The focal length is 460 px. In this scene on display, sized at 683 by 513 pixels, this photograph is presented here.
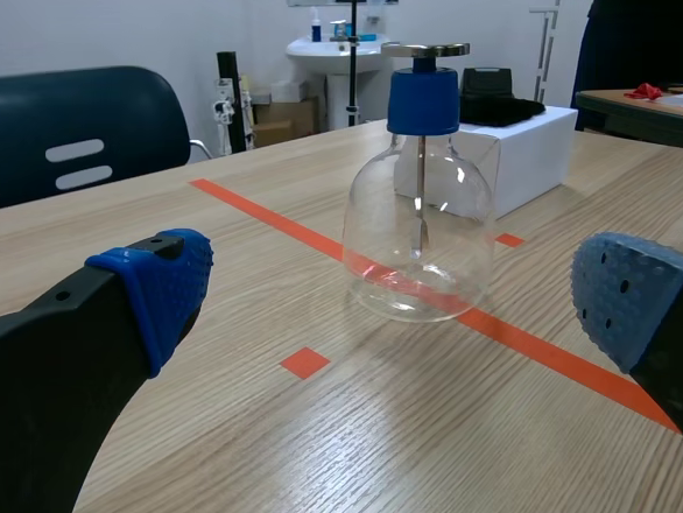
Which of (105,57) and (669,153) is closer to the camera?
(669,153)

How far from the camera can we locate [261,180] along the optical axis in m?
0.516

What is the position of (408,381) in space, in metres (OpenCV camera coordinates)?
(0.034, 0.064, 0.234)

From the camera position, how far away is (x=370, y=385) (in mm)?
233

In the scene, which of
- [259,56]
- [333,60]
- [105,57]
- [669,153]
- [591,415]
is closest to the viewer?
[591,415]

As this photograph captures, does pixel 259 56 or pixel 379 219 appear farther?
pixel 259 56

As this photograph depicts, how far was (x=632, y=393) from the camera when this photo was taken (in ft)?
0.732

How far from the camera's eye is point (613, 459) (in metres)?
0.191

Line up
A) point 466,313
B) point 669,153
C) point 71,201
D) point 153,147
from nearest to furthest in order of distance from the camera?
point 466,313 → point 71,201 → point 669,153 → point 153,147

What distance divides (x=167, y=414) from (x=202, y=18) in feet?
7.530

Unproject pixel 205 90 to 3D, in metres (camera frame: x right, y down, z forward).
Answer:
(-0.666, -0.816, 2.247)

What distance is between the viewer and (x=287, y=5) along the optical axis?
237.8cm

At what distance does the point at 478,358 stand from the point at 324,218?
21.4 centimetres

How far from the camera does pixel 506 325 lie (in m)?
0.274

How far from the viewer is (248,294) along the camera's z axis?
1.016ft

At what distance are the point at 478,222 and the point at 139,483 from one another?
0.667 feet

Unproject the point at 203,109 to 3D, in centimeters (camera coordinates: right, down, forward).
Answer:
(-68.4, -73.2, 227.3)

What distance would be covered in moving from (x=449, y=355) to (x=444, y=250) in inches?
2.30

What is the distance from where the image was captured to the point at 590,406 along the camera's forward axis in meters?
0.217

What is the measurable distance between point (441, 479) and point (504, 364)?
82mm

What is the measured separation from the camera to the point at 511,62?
240.2 centimetres

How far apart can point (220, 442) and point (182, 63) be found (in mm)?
2258

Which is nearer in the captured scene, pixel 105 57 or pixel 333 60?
pixel 105 57
